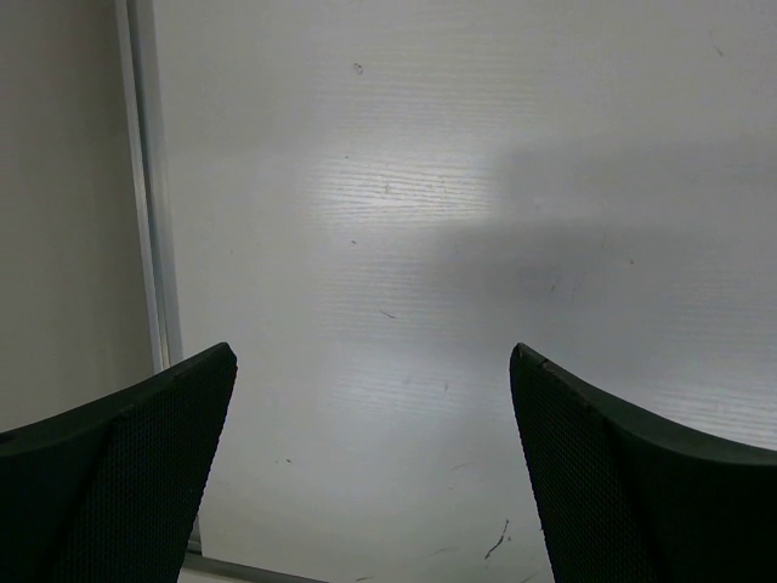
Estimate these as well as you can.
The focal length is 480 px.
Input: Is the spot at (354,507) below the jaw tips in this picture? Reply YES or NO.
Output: YES.
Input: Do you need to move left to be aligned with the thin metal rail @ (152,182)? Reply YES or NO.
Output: YES
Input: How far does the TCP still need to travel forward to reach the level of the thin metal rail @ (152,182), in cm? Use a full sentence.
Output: Counting only the direction the gripper points, the thin metal rail @ (152,182) is ahead of the jaw tips by 22.2 centimeters.
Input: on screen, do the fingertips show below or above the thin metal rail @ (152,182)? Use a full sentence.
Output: The fingertips appear below the thin metal rail @ (152,182) in the image.
